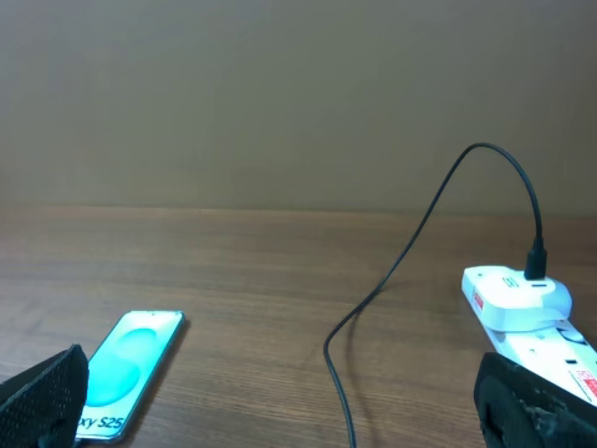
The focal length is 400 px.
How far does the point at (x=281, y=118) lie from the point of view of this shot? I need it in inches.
Close to 24.2 inches.
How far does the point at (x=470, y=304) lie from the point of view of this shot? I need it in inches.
Close to 16.2 inches.
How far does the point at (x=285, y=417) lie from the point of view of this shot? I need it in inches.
Close to 12.1 inches.
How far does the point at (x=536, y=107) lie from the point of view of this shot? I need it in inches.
Close to 21.4 inches.
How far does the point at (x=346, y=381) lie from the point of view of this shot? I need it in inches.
Close to 13.2 inches.
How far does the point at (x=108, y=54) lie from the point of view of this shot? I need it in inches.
Close to 24.4 inches.
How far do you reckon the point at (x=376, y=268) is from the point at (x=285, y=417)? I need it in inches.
~9.2 inches
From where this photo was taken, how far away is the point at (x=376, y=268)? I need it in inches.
Estimated at 19.4 inches.
